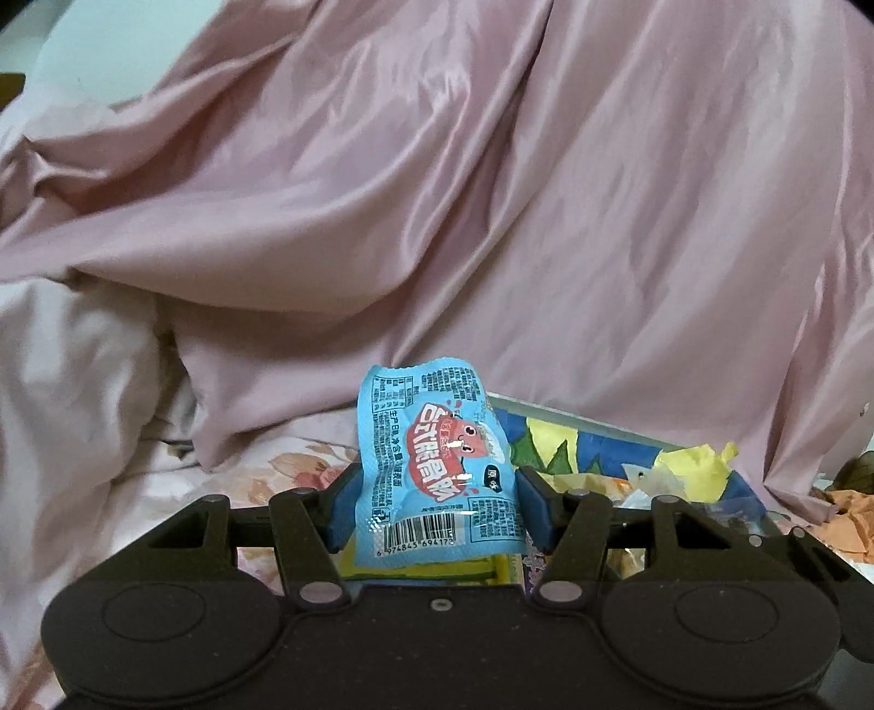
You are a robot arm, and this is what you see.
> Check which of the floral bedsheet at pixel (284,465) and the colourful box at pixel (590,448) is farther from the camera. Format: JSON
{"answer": "colourful box"}
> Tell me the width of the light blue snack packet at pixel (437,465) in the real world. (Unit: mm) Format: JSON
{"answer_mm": 51}
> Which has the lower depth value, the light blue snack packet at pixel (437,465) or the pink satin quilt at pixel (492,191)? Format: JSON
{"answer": "light blue snack packet"}
